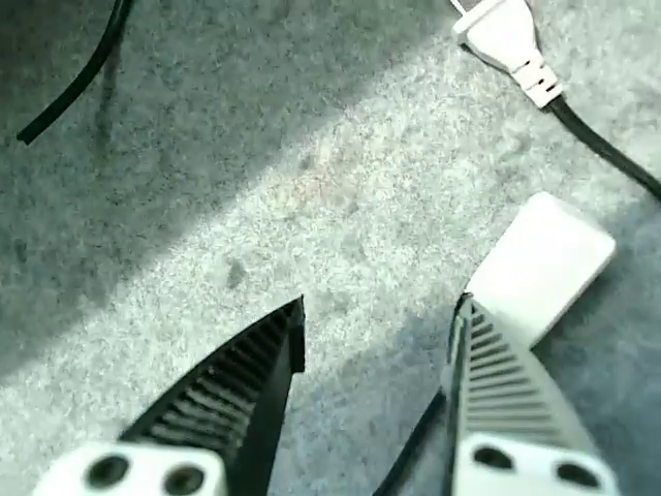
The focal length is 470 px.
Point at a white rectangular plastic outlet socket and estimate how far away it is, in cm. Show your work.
Position in the image: (542, 265)
Endpoints: (504, 234), (576, 297)
Size in pixels = √((576 − 504)² + (297 − 234)²) = 96 px
Actual size ≈ 2.7 cm
Depth = focal length × actual size / size in pixels = 470 × 2.7 / 96 = 13.2 cm
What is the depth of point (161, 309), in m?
0.19
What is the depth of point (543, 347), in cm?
15.7
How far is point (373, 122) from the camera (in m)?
0.17
